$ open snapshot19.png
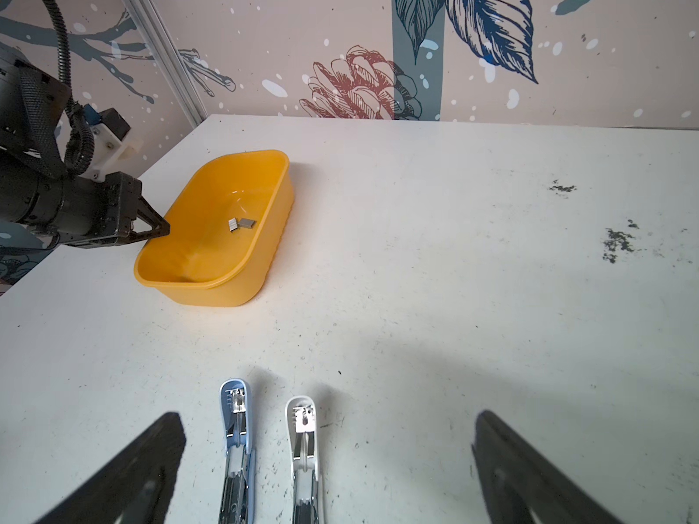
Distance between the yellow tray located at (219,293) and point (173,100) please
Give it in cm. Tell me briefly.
Around 65.8 cm.
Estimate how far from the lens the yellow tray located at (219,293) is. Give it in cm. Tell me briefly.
That's 32.9 cm.
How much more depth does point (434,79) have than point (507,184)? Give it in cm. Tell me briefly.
That's about 10.8 cm.
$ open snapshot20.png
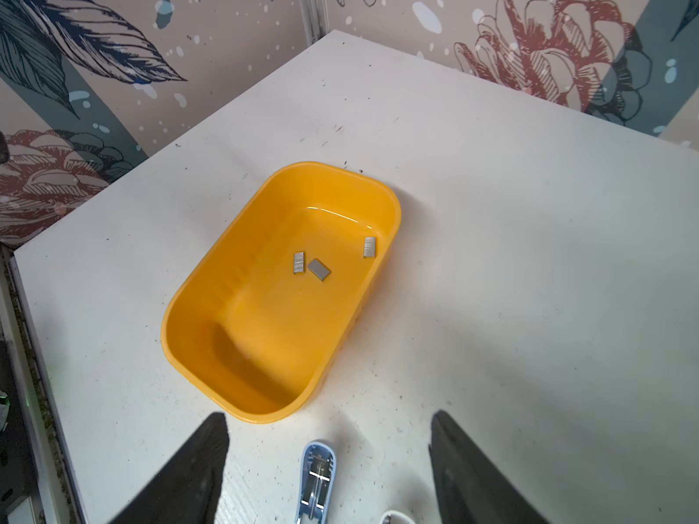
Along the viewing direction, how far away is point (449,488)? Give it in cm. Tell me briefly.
I'd say 8.3 cm.
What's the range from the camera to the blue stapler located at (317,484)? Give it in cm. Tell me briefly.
It's 23.1 cm away.
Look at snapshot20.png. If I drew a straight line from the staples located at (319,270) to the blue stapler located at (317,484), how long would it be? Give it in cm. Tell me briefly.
It comes to 19.1 cm.
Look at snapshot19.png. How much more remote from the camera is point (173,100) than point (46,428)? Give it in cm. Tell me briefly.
It's 41.6 cm deeper.
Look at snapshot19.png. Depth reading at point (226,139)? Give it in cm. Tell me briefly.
Point (226,139) sits about 65.2 cm away.
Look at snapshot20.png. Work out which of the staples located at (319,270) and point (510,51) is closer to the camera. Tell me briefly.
It looks like the staples located at (319,270) is nearer.
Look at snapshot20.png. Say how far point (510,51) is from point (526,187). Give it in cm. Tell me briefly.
23.3 cm or so.
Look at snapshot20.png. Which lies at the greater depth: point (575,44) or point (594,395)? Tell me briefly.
Point (575,44) is more distant.
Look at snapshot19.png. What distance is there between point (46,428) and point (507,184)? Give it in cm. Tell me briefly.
I get 62.8 cm.
